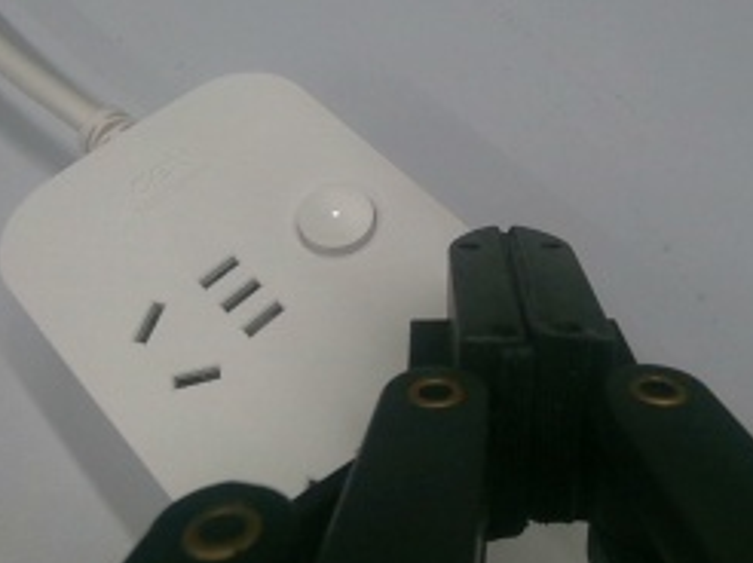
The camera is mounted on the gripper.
[request] A point further along the ray from the white power strip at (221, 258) past the round white button at (335, 212) lies on which side of the round white button at (335, 212), right or left?
[reply] Right.
[request] After rotating this photo by 180 degrees, is the round white button at (335, 212) to the left or right of the white power strip?
[reply] Left.
